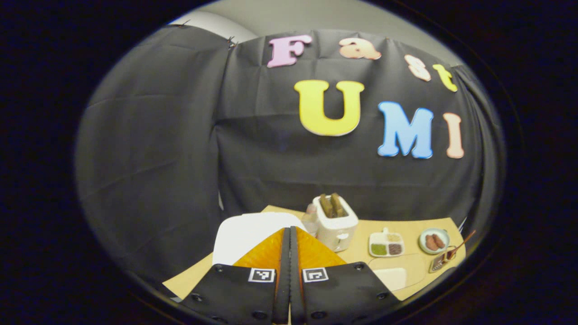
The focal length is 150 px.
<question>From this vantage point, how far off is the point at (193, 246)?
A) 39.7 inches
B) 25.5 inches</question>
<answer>B</answer>
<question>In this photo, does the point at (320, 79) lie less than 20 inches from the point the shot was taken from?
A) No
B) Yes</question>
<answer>A</answer>
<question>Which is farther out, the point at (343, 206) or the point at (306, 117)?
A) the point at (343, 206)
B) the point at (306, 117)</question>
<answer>B</answer>
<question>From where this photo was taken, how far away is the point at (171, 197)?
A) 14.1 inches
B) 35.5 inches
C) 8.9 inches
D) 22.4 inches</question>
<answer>D</answer>
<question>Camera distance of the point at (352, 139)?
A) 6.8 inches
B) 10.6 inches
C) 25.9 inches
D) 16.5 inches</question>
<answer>C</answer>
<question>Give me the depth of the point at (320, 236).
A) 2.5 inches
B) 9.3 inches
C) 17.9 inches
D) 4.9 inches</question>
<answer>C</answer>
